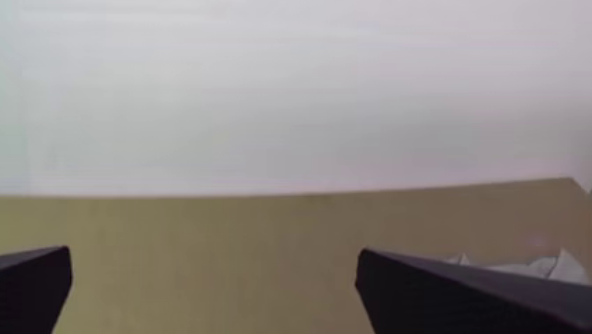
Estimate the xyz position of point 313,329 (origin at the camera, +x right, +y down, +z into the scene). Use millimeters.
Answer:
(22, 170, 489)

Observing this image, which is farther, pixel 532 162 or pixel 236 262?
pixel 532 162

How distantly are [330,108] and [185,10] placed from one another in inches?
9.22

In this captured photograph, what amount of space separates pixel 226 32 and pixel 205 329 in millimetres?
317

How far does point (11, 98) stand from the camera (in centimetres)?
46.3

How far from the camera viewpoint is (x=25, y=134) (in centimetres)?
49.4

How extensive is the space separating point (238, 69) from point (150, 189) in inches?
7.65

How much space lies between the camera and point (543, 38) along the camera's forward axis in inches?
27.86

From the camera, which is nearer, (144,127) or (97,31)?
(97,31)

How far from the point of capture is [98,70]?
1.595 ft

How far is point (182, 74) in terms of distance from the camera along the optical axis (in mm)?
527

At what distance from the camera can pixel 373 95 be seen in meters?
0.64

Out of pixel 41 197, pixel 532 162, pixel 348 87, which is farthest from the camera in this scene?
pixel 532 162

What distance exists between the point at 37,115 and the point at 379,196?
48.1 centimetres

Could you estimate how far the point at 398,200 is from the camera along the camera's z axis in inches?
28.05

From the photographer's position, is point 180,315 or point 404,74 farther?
point 404,74

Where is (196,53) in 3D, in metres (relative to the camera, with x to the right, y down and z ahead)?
(-0.109, -0.126, 0.518)

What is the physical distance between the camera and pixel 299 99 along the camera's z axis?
60.5 cm

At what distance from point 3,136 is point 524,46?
0.76m

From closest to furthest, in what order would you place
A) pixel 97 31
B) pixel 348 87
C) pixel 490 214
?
1. pixel 97 31
2. pixel 348 87
3. pixel 490 214

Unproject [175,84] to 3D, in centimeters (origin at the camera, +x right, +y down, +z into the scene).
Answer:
(-13.6, -9.4, 53.2)

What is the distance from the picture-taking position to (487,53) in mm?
679
